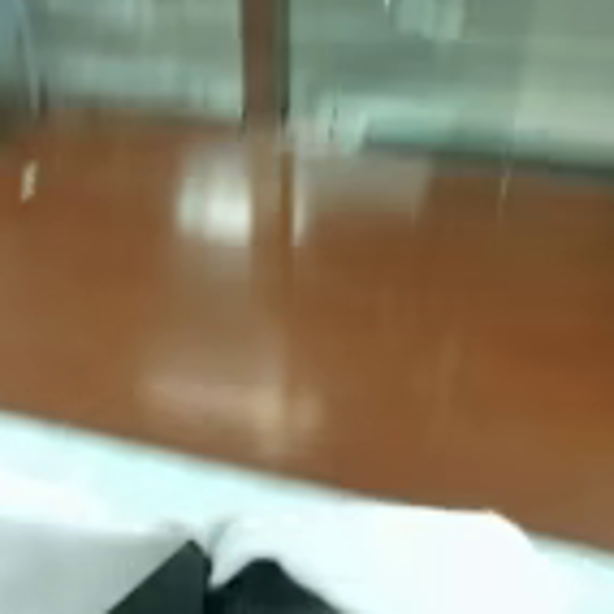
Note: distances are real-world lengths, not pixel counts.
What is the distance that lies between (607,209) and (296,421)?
60.1 cm

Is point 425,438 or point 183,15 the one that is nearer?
point 425,438

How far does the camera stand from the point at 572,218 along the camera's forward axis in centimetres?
136.6

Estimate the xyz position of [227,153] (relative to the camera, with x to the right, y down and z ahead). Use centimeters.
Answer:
(-12.2, -23.2, 151.1)

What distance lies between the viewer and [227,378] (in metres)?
1.081

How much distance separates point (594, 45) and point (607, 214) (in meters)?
0.244

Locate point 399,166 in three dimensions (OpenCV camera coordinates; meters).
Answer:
(0.133, -0.203, 1.475)

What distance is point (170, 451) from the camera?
98.6cm

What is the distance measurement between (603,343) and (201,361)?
1.476ft

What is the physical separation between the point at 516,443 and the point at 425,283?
0.290 meters

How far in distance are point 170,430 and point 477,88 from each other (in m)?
0.780

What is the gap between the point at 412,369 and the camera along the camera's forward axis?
1.099 meters

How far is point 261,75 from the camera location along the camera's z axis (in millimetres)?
1607

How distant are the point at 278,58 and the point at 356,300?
544mm

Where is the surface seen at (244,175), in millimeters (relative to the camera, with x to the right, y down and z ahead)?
(-92, -192, 1458)

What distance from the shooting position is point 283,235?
4.344 ft

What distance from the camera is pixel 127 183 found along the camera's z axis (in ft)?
4.695

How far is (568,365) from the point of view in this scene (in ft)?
3.653

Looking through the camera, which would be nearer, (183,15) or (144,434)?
(144,434)

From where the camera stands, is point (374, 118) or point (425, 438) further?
point (374, 118)

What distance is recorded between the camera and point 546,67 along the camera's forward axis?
4.838 feet
